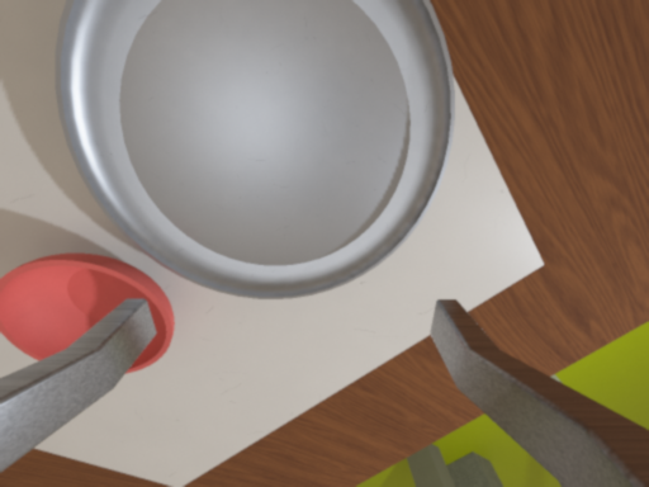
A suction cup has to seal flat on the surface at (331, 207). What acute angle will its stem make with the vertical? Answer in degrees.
0 degrees
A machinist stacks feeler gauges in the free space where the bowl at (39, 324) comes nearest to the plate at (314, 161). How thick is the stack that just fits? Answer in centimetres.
1 centimeter
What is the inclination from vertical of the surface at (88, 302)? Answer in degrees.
90 degrees
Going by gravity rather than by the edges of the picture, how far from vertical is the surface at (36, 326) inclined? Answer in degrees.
28 degrees
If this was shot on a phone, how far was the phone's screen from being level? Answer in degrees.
31 degrees
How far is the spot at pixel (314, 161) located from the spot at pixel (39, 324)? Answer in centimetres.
18 centimeters
